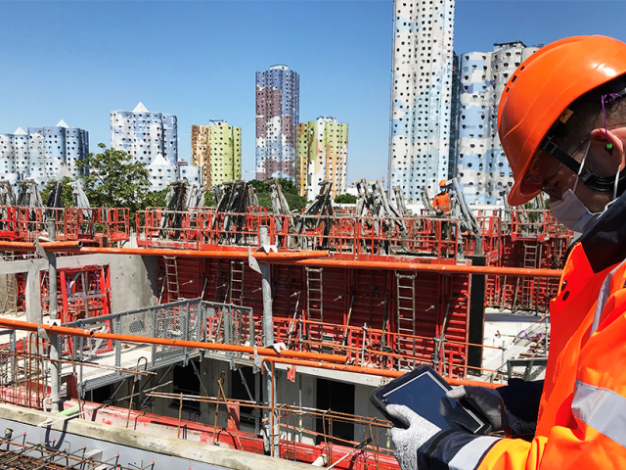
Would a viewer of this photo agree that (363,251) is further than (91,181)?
No

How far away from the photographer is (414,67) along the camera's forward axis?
7373cm

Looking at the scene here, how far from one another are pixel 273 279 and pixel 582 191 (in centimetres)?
1284

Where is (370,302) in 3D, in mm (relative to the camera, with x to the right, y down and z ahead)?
(1602, 1881, 12882)

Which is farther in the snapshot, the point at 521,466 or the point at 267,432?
the point at 267,432

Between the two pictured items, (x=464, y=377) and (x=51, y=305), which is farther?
(x=464, y=377)

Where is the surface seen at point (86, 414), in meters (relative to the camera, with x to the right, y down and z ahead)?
(-3.50, 2.78, 7.02)

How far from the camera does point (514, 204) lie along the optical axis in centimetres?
187

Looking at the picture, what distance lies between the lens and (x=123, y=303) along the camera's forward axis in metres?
15.2

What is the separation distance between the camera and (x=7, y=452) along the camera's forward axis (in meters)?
5.51

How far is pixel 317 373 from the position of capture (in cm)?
1168

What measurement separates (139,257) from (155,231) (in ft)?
13.3

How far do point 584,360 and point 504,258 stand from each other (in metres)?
21.0

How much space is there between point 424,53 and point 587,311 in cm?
7861

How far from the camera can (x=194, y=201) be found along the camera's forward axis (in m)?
20.1

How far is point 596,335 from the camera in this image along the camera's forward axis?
1057 millimetres

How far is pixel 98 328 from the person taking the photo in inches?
462

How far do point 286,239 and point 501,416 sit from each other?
11.4 metres

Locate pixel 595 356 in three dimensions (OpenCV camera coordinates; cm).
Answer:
(64, 28, 105)

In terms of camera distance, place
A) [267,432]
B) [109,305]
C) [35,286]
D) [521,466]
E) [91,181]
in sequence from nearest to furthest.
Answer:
[521,466], [267,432], [35,286], [109,305], [91,181]

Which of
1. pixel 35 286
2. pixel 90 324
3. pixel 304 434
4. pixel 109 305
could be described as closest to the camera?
pixel 35 286

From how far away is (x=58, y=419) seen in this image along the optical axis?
226 inches

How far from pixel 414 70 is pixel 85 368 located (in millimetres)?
72823
